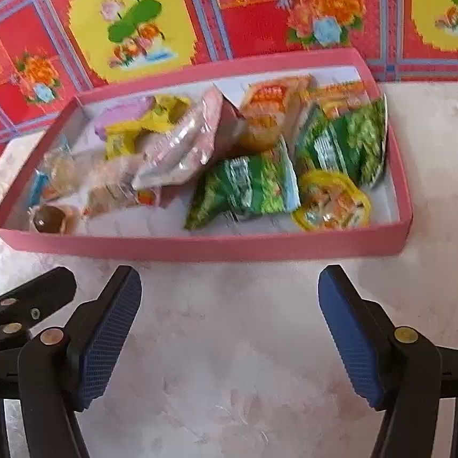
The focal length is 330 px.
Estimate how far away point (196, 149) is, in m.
0.17
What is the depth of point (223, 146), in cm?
17.0
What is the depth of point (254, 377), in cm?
13.0
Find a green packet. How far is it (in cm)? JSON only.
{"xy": [258, 184], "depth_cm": 16.6}
